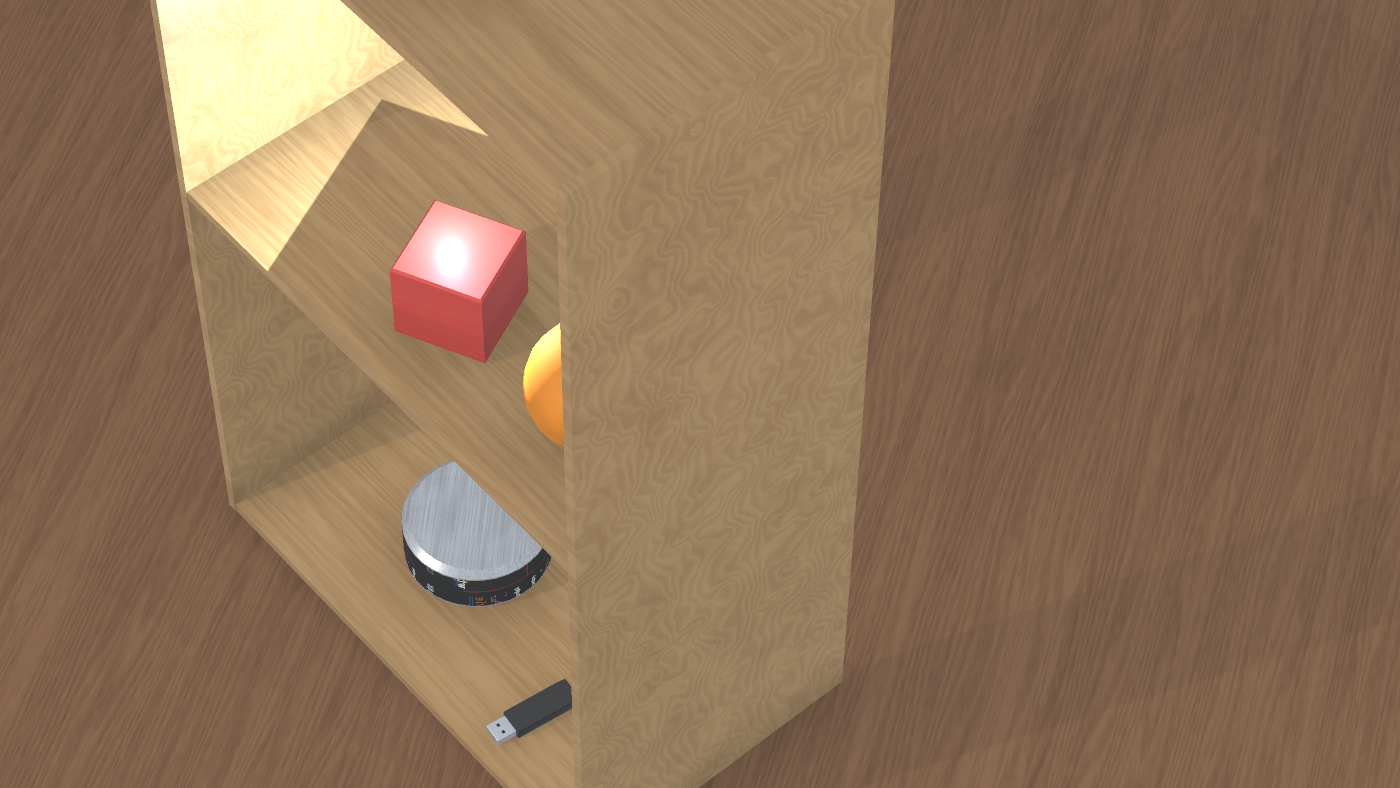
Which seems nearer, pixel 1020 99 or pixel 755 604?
pixel 755 604

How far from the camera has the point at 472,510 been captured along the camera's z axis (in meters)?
2.054

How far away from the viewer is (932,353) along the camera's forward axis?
2.177 m

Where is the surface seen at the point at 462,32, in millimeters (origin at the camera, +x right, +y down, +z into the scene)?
(-102, -155, 1570)

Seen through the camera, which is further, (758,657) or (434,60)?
(758,657)

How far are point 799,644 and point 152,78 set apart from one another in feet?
2.036

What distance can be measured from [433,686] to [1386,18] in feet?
2.569

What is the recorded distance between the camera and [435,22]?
1.573 meters

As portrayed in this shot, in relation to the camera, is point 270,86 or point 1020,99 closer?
point 270,86

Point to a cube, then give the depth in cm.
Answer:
[459, 281], 177.9 cm

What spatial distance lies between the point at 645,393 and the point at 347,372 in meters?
0.457

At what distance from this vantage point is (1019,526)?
6.895ft

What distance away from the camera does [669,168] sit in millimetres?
1557

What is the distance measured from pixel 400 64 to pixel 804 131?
380 mm

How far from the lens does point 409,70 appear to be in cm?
192.9

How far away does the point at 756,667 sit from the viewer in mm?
1945

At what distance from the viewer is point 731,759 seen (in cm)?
200.0

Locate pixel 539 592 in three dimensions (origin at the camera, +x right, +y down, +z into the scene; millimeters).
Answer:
(-91, 112, 2063)
